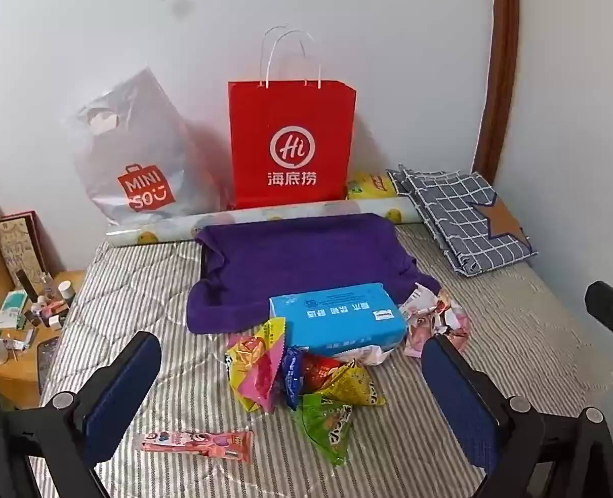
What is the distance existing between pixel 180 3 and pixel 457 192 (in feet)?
2.483

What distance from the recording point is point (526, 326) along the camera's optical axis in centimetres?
42.7

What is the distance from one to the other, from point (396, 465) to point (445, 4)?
0.910 meters

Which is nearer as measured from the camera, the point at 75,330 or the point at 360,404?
the point at 360,404

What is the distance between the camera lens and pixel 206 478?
242 mm

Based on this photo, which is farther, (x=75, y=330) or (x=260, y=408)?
(x=75, y=330)

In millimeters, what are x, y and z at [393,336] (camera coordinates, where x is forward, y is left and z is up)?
(364, -108, -108)

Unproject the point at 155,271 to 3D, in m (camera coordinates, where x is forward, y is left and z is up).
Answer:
(0.495, 0.261, -0.040)

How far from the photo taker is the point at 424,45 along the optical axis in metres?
0.596

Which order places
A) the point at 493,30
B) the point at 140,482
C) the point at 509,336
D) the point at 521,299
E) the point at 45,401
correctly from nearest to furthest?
1. the point at 140,482
2. the point at 45,401
3. the point at 509,336
4. the point at 521,299
5. the point at 493,30

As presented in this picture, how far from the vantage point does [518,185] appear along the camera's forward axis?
69.2 cm

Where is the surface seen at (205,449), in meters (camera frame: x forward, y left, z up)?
(0.251, 0.098, -0.200)

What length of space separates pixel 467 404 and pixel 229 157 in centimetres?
68.5

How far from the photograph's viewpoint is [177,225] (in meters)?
0.541

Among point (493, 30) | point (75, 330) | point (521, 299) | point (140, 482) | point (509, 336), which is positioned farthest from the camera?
point (493, 30)

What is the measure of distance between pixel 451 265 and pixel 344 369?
0.362m

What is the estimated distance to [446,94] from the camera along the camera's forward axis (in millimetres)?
681

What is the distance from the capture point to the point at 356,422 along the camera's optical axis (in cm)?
31.0

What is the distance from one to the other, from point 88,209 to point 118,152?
0.321 meters

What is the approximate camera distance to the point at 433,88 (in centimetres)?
66.7

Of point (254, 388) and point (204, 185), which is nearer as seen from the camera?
point (254, 388)

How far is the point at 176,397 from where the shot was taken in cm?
31.6

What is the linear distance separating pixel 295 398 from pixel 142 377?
0.742ft
